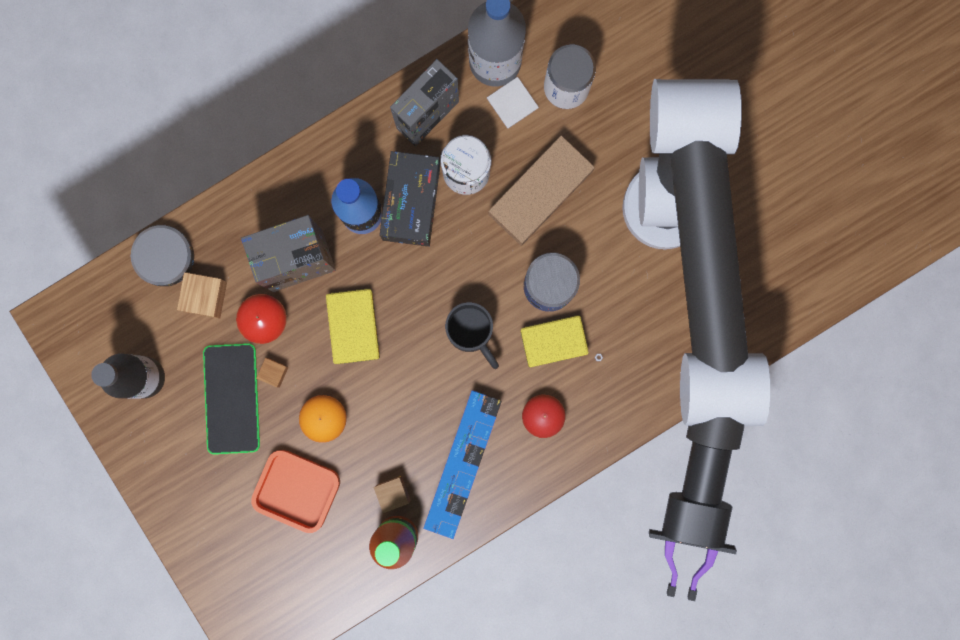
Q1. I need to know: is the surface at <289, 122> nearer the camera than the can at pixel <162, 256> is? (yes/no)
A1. No

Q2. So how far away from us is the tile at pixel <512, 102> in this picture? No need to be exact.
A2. 2.1m

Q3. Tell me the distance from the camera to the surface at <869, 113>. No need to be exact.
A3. 2.1m

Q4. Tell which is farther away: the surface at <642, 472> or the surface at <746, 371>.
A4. The surface at <642, 472>

